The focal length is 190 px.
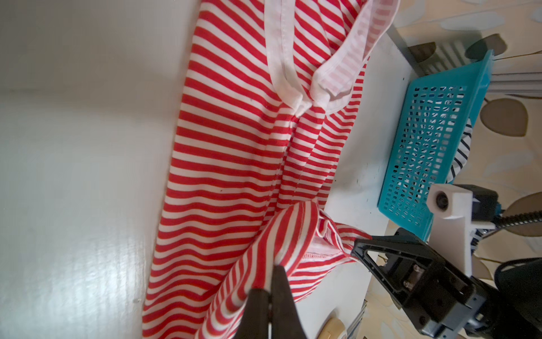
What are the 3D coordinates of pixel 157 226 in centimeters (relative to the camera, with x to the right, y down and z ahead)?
(-7.9, 3.8, 13.1)

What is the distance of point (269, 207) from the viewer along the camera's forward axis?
0.193 m

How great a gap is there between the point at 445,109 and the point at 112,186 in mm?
475

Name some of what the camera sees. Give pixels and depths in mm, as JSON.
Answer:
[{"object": "blue basket", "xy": [425, 140], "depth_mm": 363}]

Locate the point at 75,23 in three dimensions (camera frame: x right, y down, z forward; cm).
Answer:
(-8.7, -6.1, 8.5)

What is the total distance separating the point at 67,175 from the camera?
0.095 m

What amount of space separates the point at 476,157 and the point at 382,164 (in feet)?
1.021

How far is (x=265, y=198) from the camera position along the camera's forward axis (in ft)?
0.574

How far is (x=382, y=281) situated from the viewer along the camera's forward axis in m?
0.235

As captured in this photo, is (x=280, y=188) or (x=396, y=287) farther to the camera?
(x=396, y=287)

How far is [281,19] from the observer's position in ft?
0.453

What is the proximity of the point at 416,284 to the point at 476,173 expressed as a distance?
1.584 ft

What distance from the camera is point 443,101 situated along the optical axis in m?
0.334

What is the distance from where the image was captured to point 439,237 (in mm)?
237

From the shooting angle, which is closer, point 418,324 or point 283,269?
point 283,269

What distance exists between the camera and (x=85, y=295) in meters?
0.114

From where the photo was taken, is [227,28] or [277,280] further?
[227,28]

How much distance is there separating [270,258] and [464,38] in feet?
1.545
